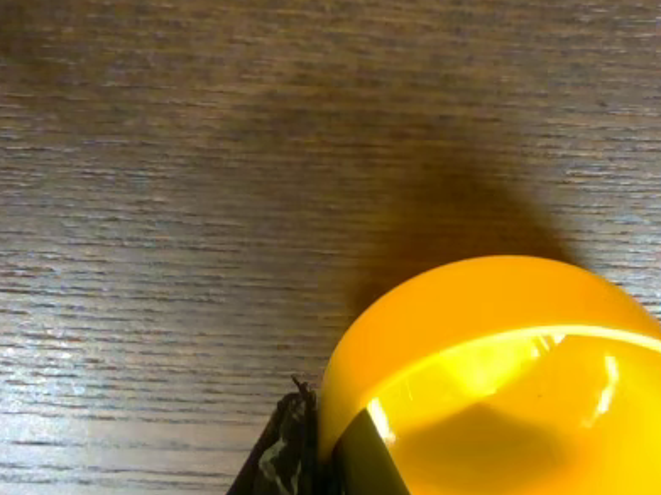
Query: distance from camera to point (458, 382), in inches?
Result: 4.3 in
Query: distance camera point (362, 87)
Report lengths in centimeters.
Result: 8.9 cm
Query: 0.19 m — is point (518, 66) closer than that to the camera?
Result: yes
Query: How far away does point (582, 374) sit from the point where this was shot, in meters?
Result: 0.105 m
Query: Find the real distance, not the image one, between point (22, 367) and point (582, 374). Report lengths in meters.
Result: 0.112 m
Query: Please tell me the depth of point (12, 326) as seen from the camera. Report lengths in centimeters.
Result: 11.0 cm
